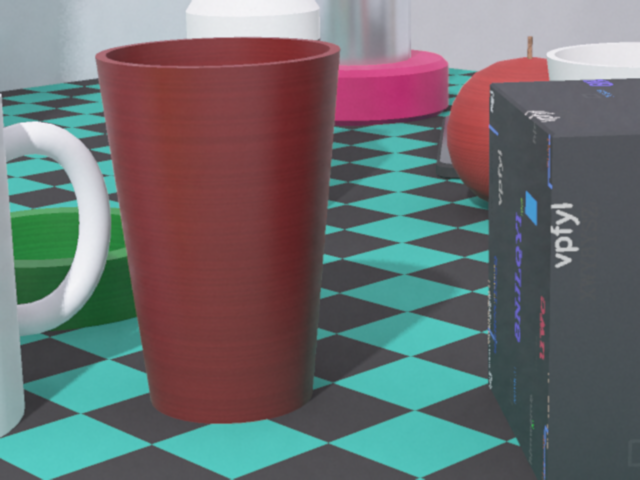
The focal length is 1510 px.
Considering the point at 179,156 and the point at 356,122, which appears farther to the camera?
the point at 356,122

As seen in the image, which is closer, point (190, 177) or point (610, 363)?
point (610, 363)

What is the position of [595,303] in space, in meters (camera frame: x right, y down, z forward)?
(0.069, 0.016, 0.380)

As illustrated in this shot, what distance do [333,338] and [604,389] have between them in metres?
0.158

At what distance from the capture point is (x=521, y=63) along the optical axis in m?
0.690

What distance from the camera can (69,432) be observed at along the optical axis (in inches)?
17.60

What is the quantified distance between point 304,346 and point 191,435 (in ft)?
0.144

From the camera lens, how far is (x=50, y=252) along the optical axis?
24.60 inches

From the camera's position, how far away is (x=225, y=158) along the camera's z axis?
423mm

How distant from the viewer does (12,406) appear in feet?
1.479

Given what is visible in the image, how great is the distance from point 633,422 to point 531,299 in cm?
4.2

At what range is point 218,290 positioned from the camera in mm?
436

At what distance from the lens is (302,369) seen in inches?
18.06

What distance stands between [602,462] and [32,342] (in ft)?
0.741

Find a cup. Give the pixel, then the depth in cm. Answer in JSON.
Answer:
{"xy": [224, 215], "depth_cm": 42.8}

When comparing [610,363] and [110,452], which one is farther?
[110,452]

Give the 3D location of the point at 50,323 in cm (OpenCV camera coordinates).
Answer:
(-8.6, 2.7, 48.0)

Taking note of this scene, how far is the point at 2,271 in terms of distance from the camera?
17.36 inches
